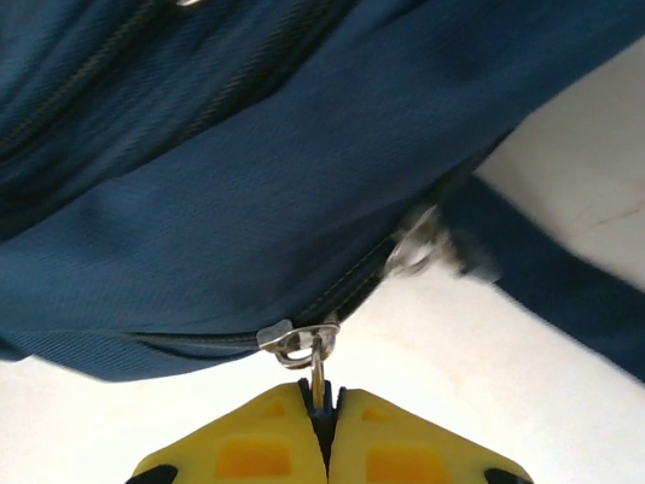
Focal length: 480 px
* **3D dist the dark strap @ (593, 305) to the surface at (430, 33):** 10.3 cm
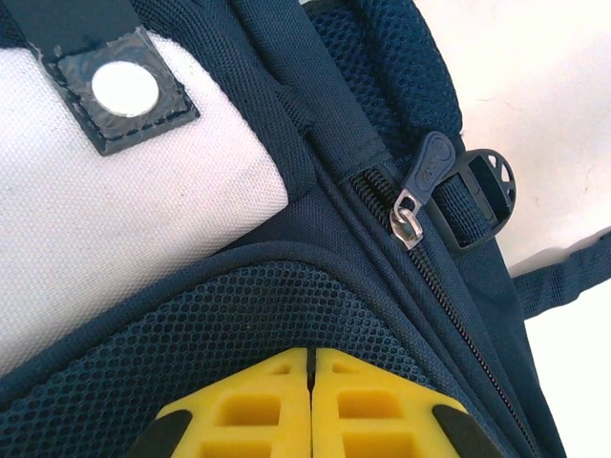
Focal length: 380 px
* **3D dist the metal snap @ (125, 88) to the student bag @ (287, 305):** 6.2 cm
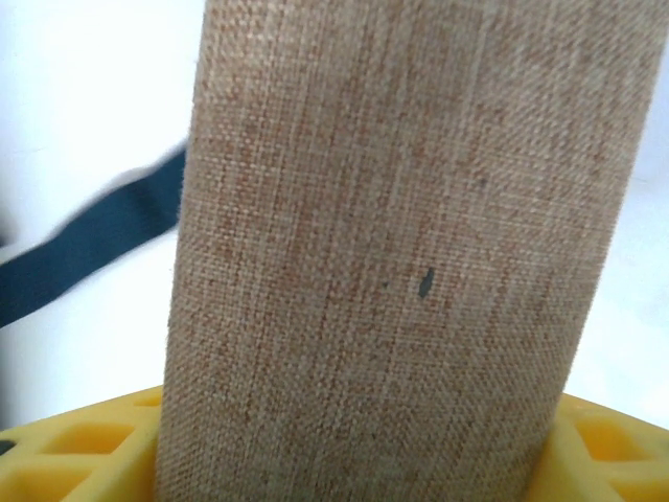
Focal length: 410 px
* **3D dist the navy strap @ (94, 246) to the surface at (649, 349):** 22.0 cm
